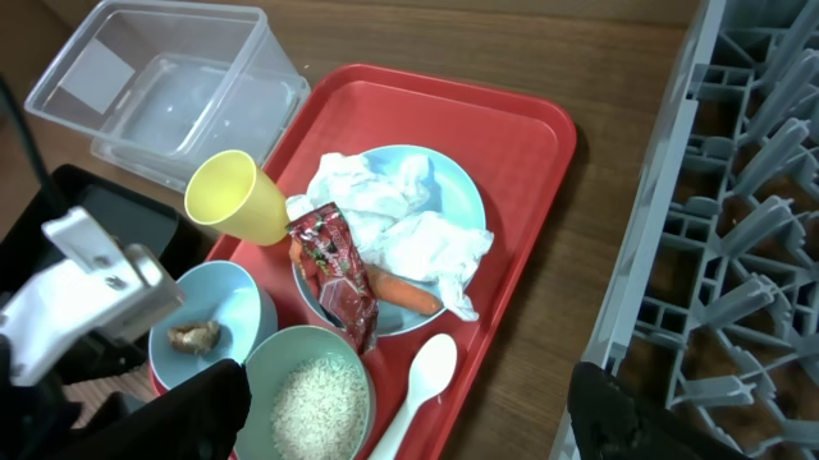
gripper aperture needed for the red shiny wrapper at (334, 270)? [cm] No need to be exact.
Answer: 5
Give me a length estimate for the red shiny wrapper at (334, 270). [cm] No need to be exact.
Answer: 12
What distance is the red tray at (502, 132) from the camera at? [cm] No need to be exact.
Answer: 40
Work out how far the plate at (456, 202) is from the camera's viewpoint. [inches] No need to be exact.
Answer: 15
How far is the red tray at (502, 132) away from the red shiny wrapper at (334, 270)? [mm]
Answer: 207
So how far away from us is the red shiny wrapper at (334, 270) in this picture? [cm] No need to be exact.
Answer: 35
